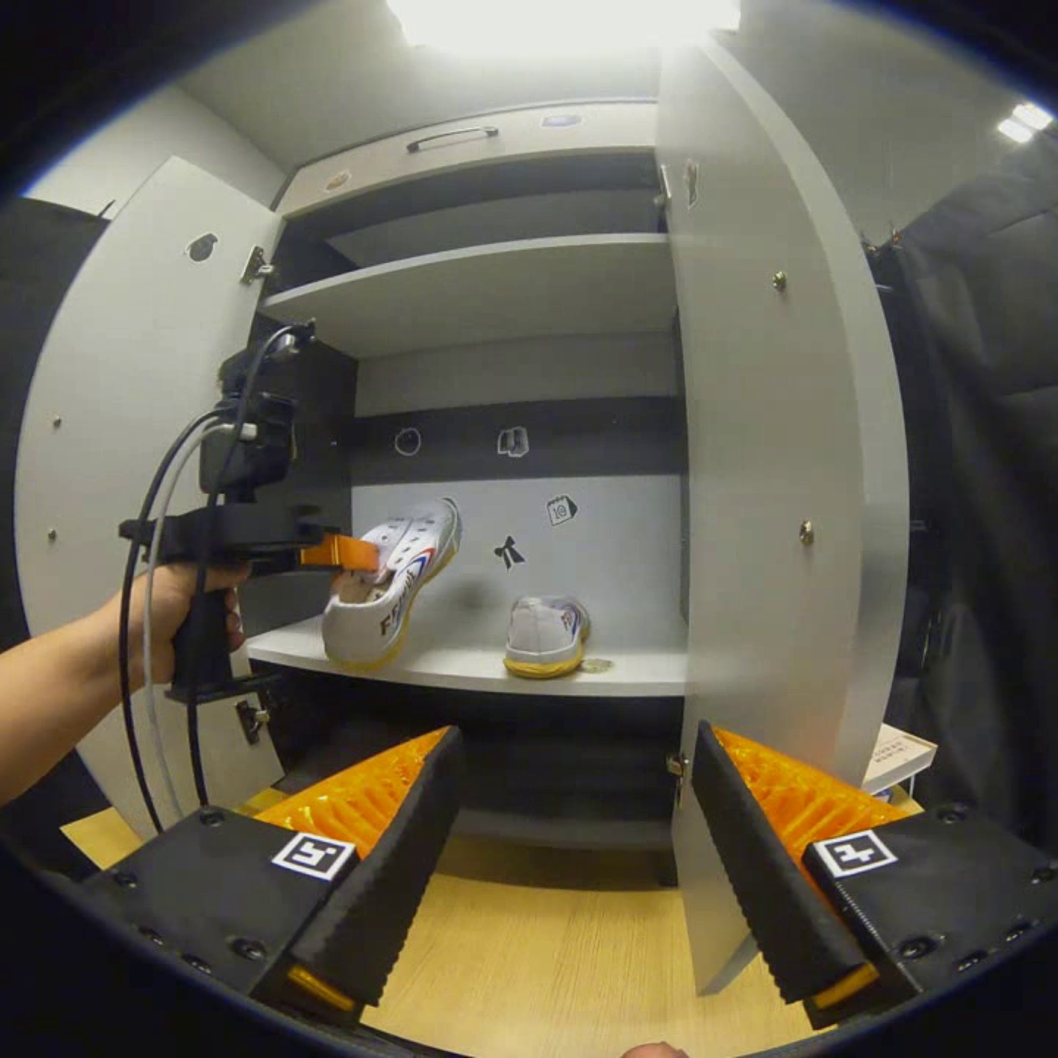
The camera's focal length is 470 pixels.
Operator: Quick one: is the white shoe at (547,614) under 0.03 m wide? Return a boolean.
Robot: False
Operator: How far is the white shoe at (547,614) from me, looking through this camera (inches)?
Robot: 15.1 in from the camera.
